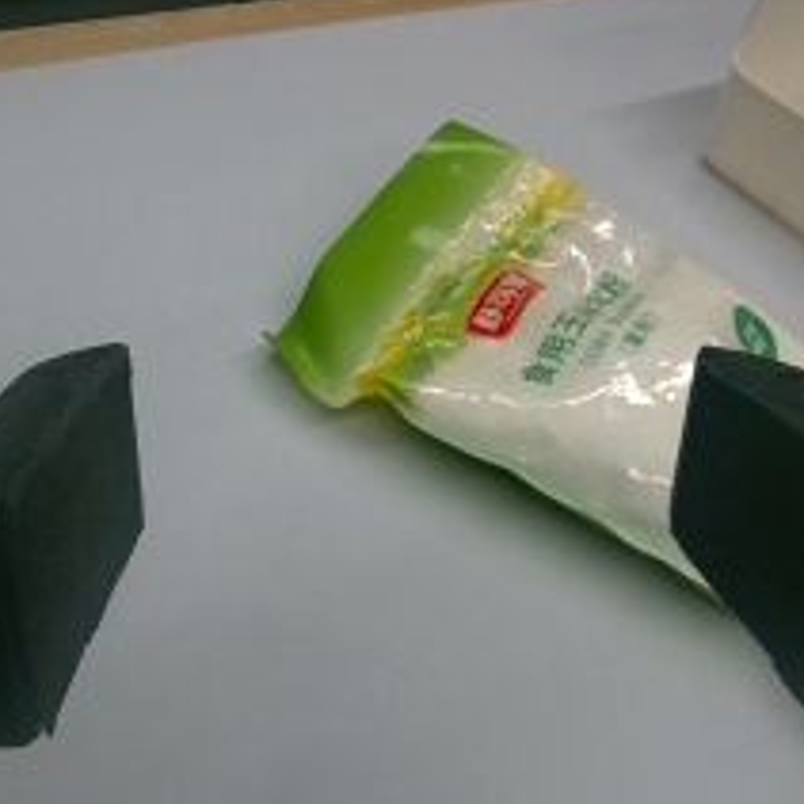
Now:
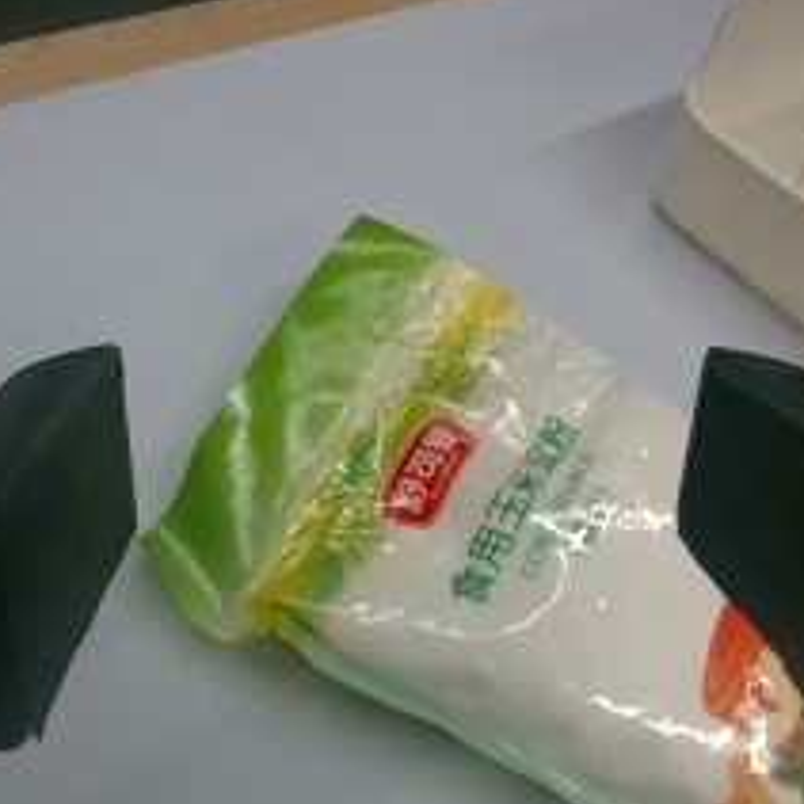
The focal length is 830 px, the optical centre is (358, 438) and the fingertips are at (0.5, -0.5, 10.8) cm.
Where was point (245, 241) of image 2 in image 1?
[341, 163]
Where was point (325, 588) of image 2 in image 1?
[419, 373]
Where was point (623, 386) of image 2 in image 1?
[670, 256]
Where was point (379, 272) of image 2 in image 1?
[461, 166]
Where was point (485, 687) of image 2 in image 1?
[551, 444]
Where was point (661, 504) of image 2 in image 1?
[698, 325]
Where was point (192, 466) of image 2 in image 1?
[306, 293]
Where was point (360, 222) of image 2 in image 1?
[447, 127]
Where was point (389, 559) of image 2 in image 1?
[471, 357]
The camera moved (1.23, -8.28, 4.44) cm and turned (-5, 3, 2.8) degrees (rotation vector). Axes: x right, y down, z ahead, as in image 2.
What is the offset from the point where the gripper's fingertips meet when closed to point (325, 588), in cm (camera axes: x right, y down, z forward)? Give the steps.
Same point in image 1: (419, 373)
Lens distortion: small
Without the rotation = (419, 373) rotated by (5, -3, -2.8) degrees = (371, 298)
Disparity in y = 298 - 588 = -290 px
Pixels from centre = 298 - 438 = -140 px
Depth = (focal length * move down - pixels from centre * move ahead) / disparity = (830 * (-8.28) - (-140) * 4.44) / (-290) = (-6872.4 - (-621.6)) / (-290) = -6250.8 / (-290) = 21.6 cm
Right of the camera = (x - centre x) * depth / focal length = (325 - 358) * 21.6 / 830 = -0.9 cm
Down from the camera = (y - centre y) * depth / focal length = (588 - 438) * 21.6 / 830 = 3.9 cm
From the fingertips = (right, down, depth) - fingertips = (-0.9, 3.9, 21.6) - (0.5, -0.5, 10.8) = (-1.4, 4.4, 10.8) cm
Is that point where the fingertips would close? no
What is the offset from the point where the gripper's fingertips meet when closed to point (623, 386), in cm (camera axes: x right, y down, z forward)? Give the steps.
Same point in image 1: (670, 256)
Lens distortion: small
Without the rotation = (670, 256) rotated by (5, -3, -2.8) degrees = (617, 168)
Disparity in y = 168 - 386 = -218 px
Pixels from centre = 168 - 438 = -270 px
Depth = (focal length * move down - pixels from centre * move ahead) / disparity = (830 * (-8.28) - (-270) * 4.44) / (-218) = (-6872.4 - (-1198.8)) / (-218) = -5673.6 / (-218) = 26.0 cm
Right of the camera = (x - centre x) * depth / focal length = (623 - 358) * 26.0 / 830 = 8.3 cm
Down from the camera = (y - centre y) * depth / focal length = (386 - 438) * 26.0 / 830 = -1.6 cm
From the fingertips = (right, down, depth) - fingertips = (8.3, -1.6, 26.0) - (0.5, -0.5, 10.8) = (7.8, -1.1, 15.2) cm
Is that point where the fingertips would close? no
